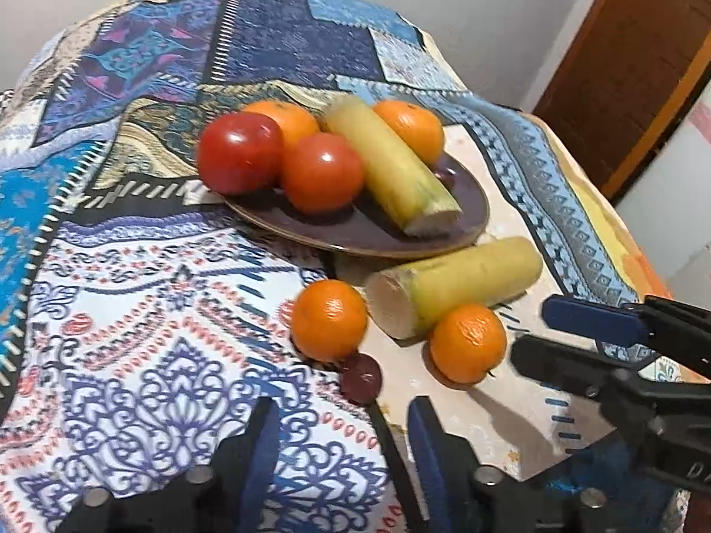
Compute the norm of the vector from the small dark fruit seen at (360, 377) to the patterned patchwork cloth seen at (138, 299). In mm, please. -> Approx. 114 mm.
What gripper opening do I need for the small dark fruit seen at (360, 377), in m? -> Approx. 0.018 m.
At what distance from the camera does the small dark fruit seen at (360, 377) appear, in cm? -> Approx. 14.4 cm.
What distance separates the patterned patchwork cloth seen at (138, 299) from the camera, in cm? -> Approx. 15.8 cm.
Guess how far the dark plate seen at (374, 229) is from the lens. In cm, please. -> Approx. 21.3 cm.
